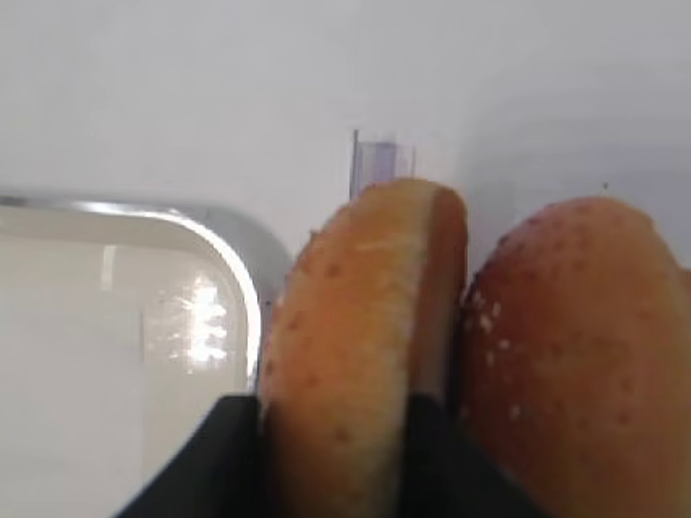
Depth of the spot at column 620, row 10 from the viewer?
A: 213 mm
B: 714 mm
C: 1308 mm
D: 390 mm
-> A
The spot at column 340, row 154 and the spot at column 381, row 496: which of them is farther from the lens?
A: the spot at column 381, row 496
B: the spot at column 340, row 154
-> B
I need to know which is nearer the camera, the spot at column 212, row 141 or the spot at column 434, row 188.
A: the spot at column 434, row 188
B: the spot at column 212, row 141
-> A
Find the depth of the spot at column 670, row 352.
A: 55 mm
B: 82 mm
C: 124 mm
D: 186 mm
-> C
How far into the scene is the spot at column 675, row 444, counting from the camera?
A: 120 mm
B: 202 mm
-> A
Give the 3D distance separating the spot at column 381, row 496 and the spot at column 340, row 154.
A: 128 mm
B: 239 mm
-> A
